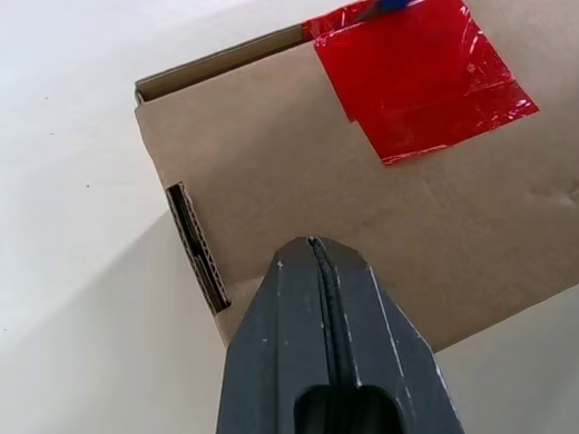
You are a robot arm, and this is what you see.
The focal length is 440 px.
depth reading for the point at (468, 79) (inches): 4.6
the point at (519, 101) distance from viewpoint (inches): 4.5
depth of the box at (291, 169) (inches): 4.2
